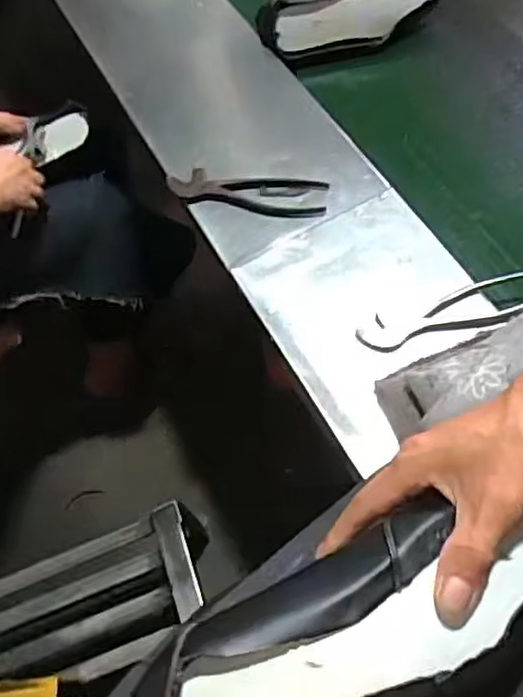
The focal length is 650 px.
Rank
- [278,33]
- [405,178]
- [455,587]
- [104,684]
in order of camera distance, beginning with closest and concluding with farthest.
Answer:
[455,587] → [405,178] → [278,33] → [104,684]

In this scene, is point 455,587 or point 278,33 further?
point 278,33

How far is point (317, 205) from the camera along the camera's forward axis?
2.529ft

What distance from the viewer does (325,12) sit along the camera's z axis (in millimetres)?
880

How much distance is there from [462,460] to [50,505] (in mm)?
1265

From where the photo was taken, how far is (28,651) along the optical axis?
3.354ft

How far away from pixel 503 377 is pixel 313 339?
0.20 metres

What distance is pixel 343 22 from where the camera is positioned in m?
0.90

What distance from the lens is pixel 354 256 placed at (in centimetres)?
73.1

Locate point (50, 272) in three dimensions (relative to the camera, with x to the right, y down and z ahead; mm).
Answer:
(-324, -123, 1028)

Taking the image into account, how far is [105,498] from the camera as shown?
138.5 cm

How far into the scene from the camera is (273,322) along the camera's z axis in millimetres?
696

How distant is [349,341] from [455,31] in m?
0.59

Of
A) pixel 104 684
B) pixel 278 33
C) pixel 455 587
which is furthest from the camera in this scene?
pixel 104 684

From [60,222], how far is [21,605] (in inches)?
23.39

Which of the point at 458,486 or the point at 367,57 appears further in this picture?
the point at 367,57

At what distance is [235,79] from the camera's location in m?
0.94

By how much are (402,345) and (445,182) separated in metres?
0.25

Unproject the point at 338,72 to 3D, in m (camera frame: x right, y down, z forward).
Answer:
(0.118, -0.413, 0.941)

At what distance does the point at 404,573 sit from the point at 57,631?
83.9cm

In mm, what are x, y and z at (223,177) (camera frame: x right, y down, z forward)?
(-43, -213, 790)

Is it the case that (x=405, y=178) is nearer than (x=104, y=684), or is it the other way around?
(x=405, y=178)

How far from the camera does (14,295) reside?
3.310 ft
